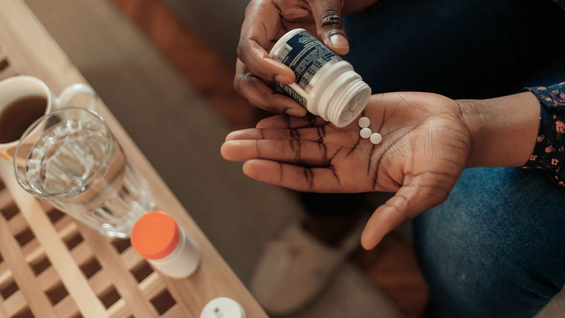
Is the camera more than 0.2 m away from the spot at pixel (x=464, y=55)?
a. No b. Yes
b
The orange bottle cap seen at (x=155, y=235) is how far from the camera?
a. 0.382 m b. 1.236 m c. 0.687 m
a
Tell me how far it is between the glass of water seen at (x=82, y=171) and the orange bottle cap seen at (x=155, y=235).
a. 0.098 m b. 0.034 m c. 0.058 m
a
